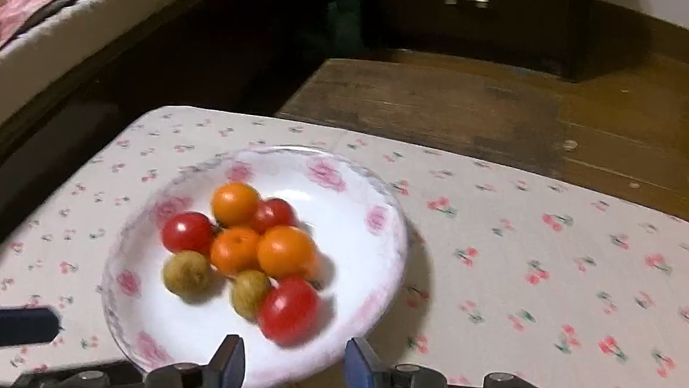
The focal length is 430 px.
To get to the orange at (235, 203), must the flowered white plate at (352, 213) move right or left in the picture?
left
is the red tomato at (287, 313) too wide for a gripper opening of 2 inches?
Nope
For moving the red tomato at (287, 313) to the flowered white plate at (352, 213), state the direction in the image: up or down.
up
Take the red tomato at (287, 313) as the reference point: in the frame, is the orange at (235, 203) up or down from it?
up
